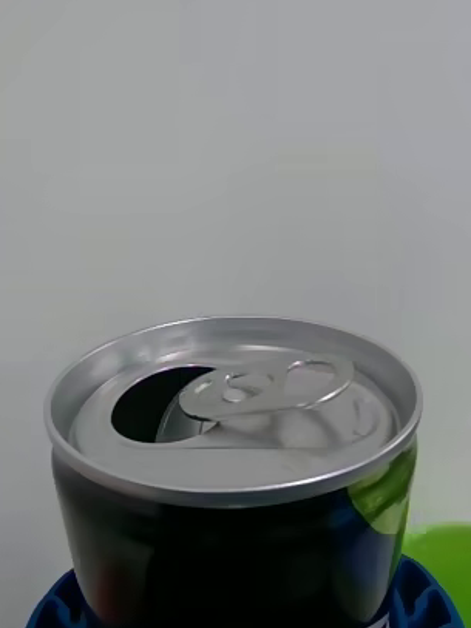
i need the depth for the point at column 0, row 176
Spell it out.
one hundred ninety-four millimetres
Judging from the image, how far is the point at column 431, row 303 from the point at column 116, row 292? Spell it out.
two hundred one millimetres
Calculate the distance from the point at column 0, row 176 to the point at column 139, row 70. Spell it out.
sixty millimetres
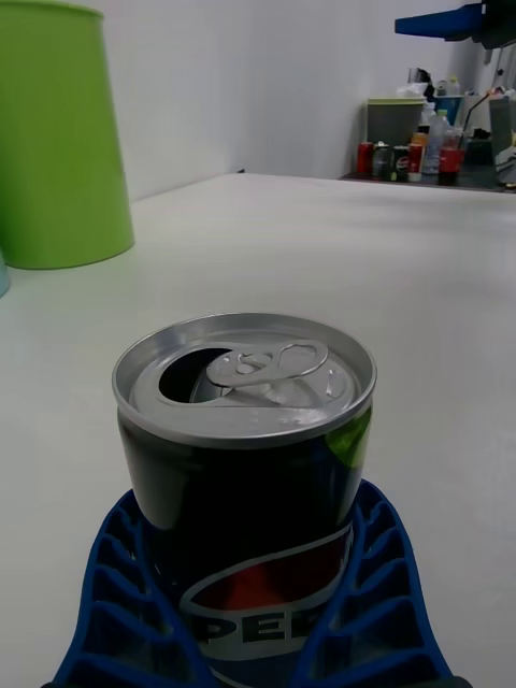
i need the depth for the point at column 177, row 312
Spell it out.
three hundred forty-nine millimetres
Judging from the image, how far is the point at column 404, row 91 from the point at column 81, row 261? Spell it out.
one thousand five hundred sixteen millimetres
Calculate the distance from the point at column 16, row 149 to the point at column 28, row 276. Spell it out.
one hundred eighteen millimetres
